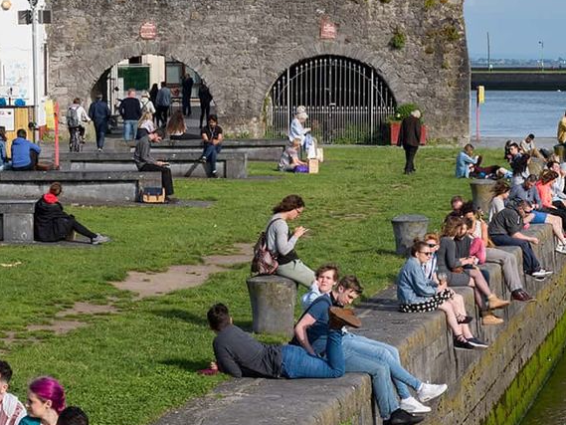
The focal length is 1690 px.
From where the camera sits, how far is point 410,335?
14.6m

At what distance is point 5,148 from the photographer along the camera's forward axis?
33.9 metres

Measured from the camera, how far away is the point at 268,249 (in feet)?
59.9

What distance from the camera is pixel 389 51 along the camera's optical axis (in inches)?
1820

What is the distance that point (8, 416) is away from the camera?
10665mm

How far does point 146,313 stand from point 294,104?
30307 millimetres

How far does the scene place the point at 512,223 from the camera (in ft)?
74.1

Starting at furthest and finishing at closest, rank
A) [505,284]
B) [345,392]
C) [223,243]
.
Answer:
[223,243]
[505,284]
[345,392]

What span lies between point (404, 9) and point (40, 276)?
27585 mm

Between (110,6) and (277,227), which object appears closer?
(277,227)

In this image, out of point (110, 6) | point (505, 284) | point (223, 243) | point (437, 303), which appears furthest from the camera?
point (110, 6)

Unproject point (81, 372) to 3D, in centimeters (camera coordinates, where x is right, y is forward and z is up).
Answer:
(-164, 1400, -131)

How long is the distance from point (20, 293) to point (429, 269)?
15.6ft

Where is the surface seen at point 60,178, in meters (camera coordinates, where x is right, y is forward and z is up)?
(-3.81, 29.56, 0.58)

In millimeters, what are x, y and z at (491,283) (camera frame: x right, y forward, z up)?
(2417, 19472, -820)

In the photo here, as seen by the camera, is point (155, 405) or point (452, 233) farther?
point (452, 233)

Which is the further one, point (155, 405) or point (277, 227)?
point (277, 227)

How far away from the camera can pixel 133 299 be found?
18624 mm

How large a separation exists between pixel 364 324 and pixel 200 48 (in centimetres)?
3209

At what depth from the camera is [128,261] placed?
2160 cm

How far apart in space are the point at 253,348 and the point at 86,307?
16.1ft

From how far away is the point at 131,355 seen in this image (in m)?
14.9

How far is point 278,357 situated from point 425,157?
29200 mm
